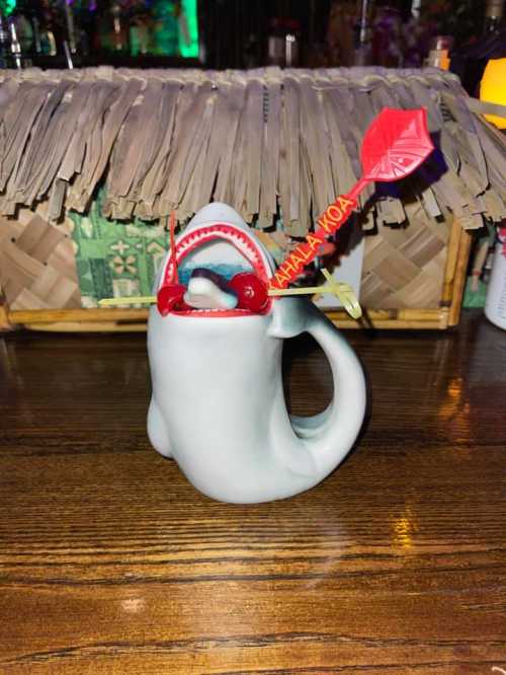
- how wide the white ceramic shark mug is (cm)?
= 11.8
- Checking: how far is the white ceramic shark mug from my camera right now (cm)?
= 45.2
- Give an estimate of the overall length of the white ceramic shark mug. Give it in cm.
= 16.5
